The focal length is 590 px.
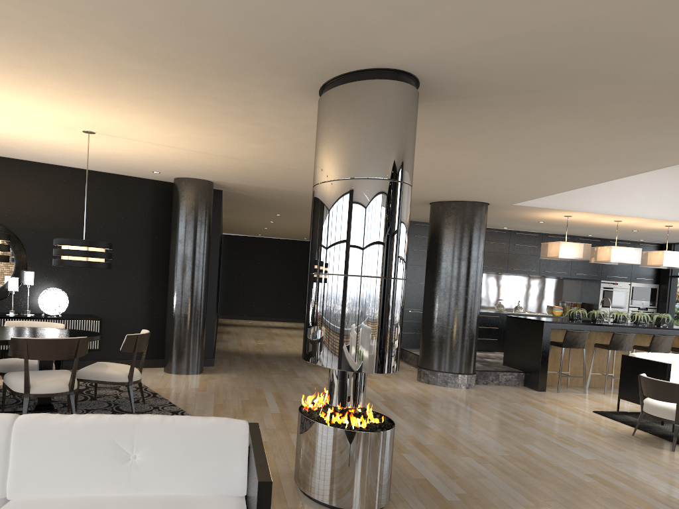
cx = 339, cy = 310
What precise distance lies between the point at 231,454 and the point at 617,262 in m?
8.97

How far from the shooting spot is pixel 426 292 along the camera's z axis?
8906mm

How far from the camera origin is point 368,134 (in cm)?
354

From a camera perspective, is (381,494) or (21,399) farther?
(21,399)

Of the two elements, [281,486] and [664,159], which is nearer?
[281,486]

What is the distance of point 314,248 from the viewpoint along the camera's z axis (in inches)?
153

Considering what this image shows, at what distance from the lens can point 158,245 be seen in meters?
8.54

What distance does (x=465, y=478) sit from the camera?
14.8ft

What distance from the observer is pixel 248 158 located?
648 centimetres

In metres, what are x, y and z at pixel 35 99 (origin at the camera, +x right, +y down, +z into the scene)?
(-2.44, -1.69, 4.69)

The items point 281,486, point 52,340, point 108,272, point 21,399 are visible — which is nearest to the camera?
point 281,486

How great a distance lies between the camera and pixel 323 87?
154 inches

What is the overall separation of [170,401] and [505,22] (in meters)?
5.05

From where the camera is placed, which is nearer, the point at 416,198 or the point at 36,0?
the point at 36,0

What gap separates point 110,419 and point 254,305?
16759 millimetres

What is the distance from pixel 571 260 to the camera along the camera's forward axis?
31.6 ft

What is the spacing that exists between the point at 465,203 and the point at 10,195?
6099 mm

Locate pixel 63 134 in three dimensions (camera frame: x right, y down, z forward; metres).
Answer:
(-2.76, -1.77, 5.87)

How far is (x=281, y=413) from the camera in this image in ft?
20.5

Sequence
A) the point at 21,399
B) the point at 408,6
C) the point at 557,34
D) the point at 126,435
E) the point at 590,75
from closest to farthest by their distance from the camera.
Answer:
the point at 126,435, the point at 408,6, the point at 557,34, the point at 590,75, the point at 21,399

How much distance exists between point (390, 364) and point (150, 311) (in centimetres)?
579

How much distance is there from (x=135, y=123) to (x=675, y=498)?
539cm

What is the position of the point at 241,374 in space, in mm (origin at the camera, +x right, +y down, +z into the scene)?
(-1425, 936, 8526)
